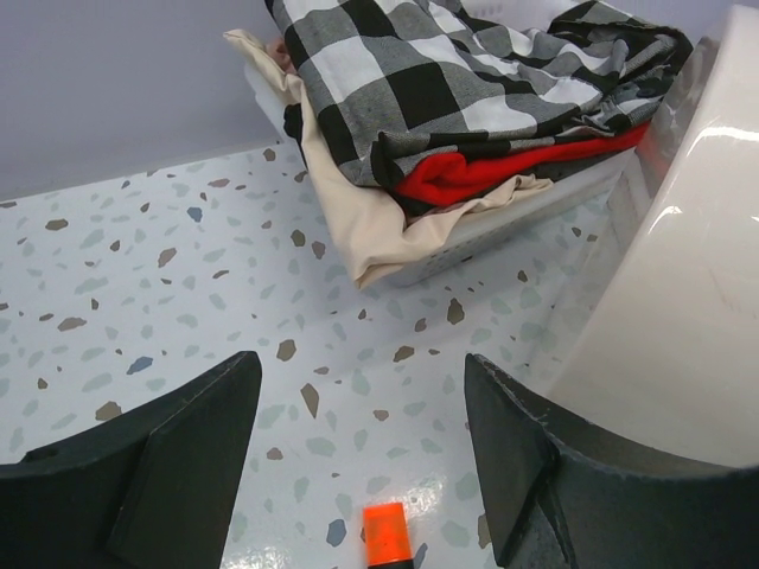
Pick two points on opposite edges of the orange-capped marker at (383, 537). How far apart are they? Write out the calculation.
True span: about 2.5 cm
Edges: (365, 539), (406, 535)
Span in pixels = sqrt((406 - 365)^2 + (539 - 535)^2) = 41 px
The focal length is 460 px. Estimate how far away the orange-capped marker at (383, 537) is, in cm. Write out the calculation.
Depth = focal length * true span / span in pixels = 460 * 2.5 / 41 = 28.0 cm
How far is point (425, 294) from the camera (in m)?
0.395
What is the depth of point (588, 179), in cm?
33.6
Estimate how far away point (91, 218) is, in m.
0.424
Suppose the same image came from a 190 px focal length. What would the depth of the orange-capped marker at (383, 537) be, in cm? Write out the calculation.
Depth = focal length * true span / span in pixels = 190 * 2.5 / 41 = 11.6 cm
